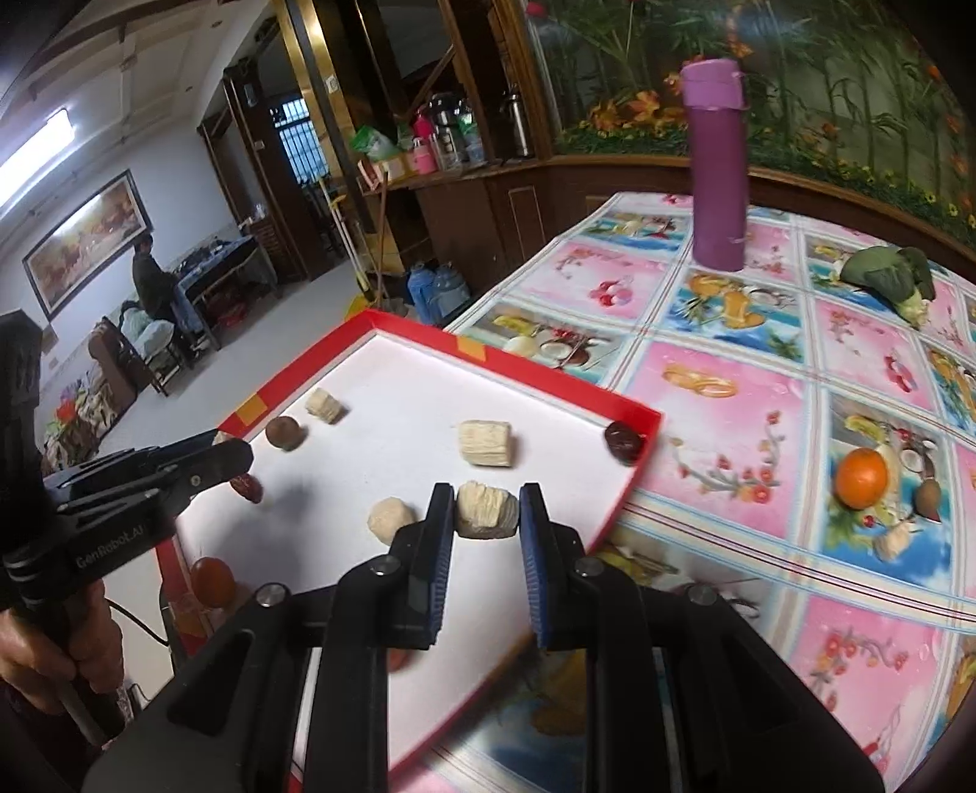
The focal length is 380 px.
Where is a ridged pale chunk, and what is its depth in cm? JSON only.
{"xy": [487, 510], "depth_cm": 11.2}
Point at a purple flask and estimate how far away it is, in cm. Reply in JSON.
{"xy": [717, 165], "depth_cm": 25.1}
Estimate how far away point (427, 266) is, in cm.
176.5
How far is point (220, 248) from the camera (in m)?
2.897
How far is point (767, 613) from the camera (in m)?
0.112
